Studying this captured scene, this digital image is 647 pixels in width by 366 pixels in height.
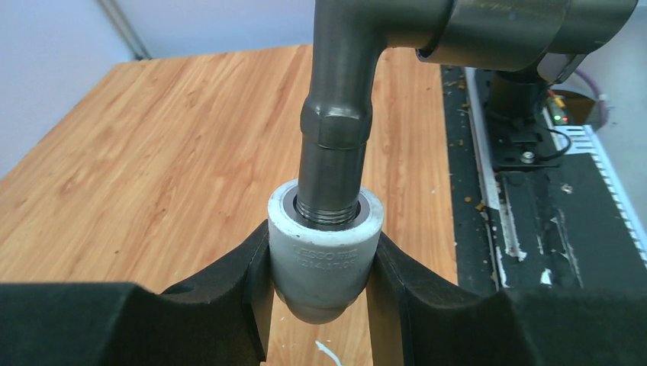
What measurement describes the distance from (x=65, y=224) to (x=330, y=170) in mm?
510

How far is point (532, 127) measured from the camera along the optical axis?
1.297 feet

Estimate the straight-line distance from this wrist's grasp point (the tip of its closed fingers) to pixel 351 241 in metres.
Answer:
0.056

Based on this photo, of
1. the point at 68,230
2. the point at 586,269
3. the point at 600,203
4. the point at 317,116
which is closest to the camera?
the point at 317,116

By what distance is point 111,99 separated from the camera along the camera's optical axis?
64.7 cm

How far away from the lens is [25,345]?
30 mm

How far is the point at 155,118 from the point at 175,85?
10.0 cm

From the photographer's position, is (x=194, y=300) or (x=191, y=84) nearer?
(x=194, y=300)

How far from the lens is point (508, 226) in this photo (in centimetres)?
33.2

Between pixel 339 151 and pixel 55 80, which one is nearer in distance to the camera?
pixel 339 151

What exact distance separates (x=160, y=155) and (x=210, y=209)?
160mm

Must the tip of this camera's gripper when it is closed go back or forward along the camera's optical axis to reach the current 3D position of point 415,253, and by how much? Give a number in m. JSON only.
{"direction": "forward", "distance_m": 0.181}

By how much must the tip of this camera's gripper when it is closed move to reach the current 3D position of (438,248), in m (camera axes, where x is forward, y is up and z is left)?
(0.180, -0.043, -0.110)

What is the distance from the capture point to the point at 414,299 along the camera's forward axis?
73 mm

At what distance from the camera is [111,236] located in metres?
0.418

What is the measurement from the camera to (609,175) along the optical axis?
0.343 m

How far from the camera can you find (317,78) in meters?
0.083

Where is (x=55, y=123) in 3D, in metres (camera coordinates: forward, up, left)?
(0.625, 0.122, 0.526)

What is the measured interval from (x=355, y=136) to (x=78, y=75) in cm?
81.0

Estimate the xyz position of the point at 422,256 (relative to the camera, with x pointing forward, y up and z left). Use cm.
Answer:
(32.7, -7.0, -9.2)

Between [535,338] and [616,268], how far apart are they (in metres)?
0.338

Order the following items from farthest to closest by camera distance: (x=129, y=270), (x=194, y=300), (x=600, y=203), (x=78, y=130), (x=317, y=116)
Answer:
(x=78, y=130), (x=129, y=270), (x=600, y=203), (x=317, y=116), (x=194, y=300)

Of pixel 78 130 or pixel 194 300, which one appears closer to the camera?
pixel 194 300

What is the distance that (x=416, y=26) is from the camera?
73 millimetres

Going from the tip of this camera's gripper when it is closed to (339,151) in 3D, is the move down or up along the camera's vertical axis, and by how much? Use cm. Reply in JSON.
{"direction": "up", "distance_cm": 2.8}

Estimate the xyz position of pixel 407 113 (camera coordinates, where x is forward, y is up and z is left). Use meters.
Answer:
(0.464, 0.102, -0.110)

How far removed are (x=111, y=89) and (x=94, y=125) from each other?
0.399 ft
